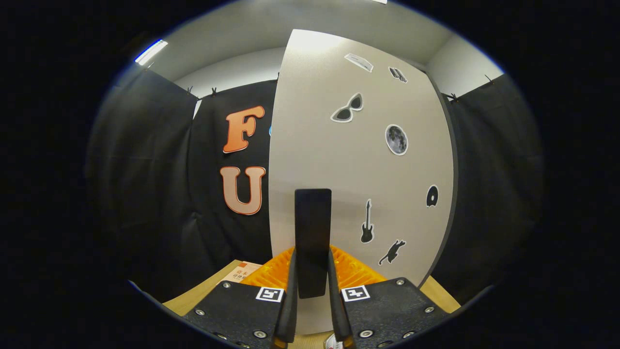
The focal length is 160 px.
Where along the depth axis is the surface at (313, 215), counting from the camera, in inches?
5.2 in.
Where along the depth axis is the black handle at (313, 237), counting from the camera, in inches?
5.2 in.
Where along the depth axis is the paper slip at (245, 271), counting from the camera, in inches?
19.3 in.
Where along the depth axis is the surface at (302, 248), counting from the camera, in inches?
5.1 in.
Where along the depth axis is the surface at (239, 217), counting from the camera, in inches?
29.8 in.
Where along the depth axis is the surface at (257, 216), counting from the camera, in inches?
29.5 in.
